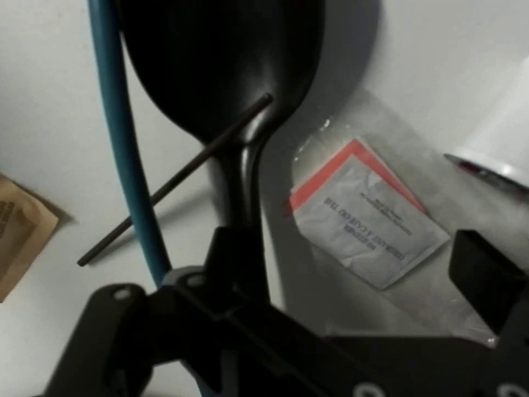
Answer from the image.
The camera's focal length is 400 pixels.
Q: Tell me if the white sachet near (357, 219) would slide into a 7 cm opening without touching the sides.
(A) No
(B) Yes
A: (B)
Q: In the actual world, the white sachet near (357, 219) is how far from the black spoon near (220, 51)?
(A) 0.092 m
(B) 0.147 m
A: (A)
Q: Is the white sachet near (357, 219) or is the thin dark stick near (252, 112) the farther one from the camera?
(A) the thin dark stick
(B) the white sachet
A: (B)
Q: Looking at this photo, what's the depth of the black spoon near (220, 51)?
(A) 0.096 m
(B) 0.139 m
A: (B)
